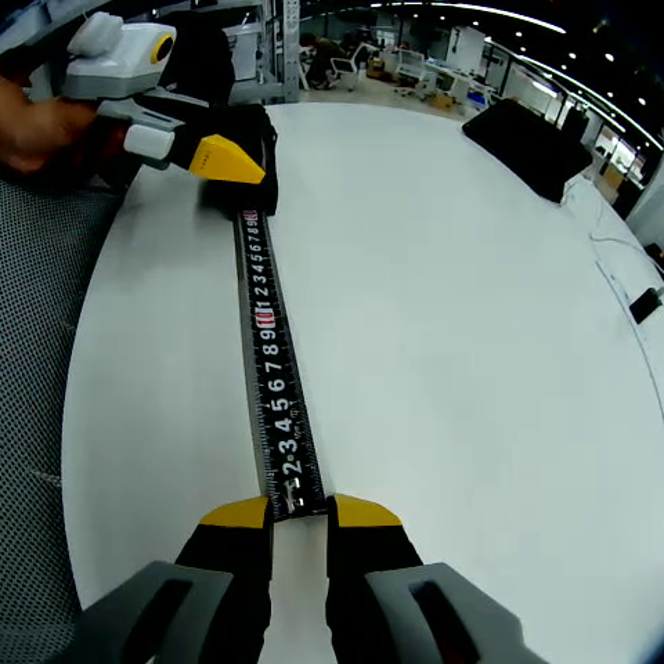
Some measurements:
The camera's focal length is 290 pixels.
The black tape measure has a width of 0.025 meters.
